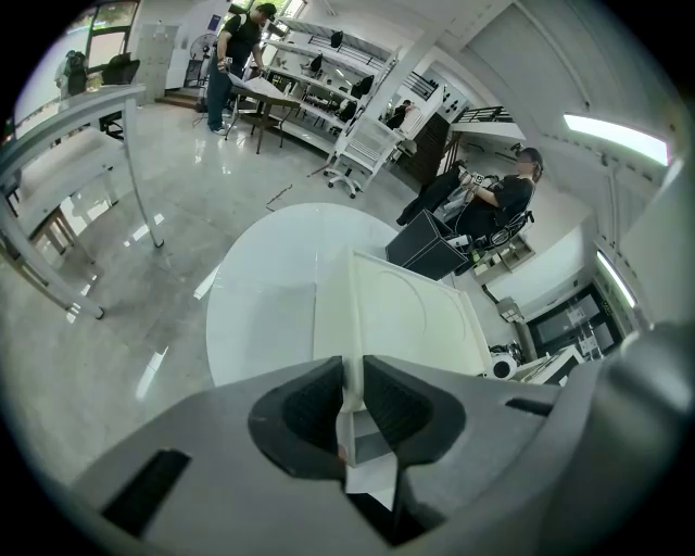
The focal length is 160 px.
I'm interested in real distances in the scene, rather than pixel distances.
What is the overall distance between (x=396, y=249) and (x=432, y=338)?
7.48 inches

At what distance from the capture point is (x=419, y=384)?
6.5cm

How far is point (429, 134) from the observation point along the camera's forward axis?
10.826 feet

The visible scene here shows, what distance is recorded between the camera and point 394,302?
0.523 ft

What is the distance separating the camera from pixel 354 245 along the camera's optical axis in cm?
30.1

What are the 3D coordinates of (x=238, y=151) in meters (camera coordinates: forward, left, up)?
(1.319, 1.202, 1.363)

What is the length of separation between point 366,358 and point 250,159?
81.84 inches

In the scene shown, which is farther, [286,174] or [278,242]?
[286,174]

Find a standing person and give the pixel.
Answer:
(242, 49)

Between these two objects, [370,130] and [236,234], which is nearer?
[236,234]

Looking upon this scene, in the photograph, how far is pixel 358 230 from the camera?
0.33 meters

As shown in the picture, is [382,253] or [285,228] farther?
[382,253]

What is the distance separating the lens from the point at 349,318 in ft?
0.43

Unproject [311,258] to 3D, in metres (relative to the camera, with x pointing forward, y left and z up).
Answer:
(0.234, 0.055, 0.026)

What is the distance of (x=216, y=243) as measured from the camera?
2.679ft

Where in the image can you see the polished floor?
(131, 325)

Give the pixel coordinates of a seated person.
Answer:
[503, 197]

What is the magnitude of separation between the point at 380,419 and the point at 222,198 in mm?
1478

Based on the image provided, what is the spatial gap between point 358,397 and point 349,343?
0.04 metres

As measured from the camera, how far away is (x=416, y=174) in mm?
3894
